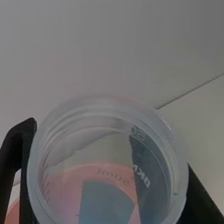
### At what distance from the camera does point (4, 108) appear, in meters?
About 0.339 m

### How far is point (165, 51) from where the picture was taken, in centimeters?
About 37.9 cm

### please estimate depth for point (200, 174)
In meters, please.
About 0.377 m

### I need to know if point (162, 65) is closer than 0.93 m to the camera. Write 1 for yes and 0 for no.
1

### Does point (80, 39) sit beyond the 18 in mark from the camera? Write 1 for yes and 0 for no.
0

